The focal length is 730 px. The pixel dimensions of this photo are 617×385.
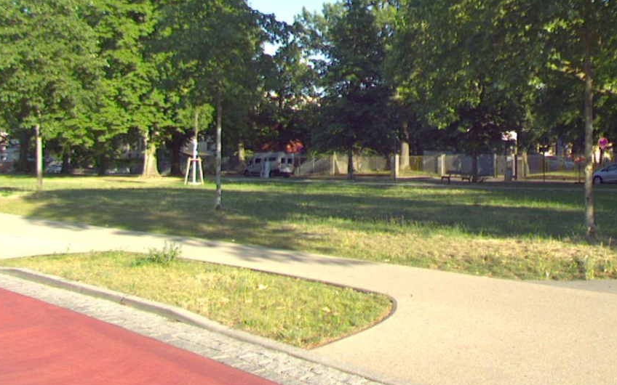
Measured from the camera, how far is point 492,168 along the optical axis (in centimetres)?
6020

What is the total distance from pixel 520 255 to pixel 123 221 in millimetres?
10416

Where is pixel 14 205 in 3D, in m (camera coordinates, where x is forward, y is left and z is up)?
(23.39, 8.96, -0.37)

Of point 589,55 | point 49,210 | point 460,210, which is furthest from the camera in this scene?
point 49,210

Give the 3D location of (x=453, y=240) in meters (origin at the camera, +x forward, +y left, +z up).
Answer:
(11.02, -2.23, -0.72)

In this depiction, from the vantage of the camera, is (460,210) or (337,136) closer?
(460,210)

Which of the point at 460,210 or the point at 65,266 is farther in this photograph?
the point at 460,210

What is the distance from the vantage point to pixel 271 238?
42.1 feet

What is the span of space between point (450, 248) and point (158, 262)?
163 inches

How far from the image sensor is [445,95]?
95.2 feet

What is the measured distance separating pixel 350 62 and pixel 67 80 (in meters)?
21.2

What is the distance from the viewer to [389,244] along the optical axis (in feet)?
36.9

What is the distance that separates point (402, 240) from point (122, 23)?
40863mm

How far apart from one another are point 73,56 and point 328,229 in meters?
15.1

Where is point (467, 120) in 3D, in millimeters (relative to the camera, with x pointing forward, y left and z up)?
(35957, -8066, 3499)

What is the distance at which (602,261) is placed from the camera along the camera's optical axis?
8.76 metres

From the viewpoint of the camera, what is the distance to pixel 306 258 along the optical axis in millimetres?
10369

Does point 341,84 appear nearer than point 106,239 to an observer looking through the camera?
No

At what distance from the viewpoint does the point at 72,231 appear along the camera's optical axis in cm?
1586

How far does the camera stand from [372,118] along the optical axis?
1706 inches

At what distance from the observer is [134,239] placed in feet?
45.4

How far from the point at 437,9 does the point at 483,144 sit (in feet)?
49.3

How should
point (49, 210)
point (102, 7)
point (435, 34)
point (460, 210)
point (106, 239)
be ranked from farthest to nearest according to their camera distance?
point (102, 7)
point (435, 34)
point (49, 210)
point (460, 210)
point (106, 239)
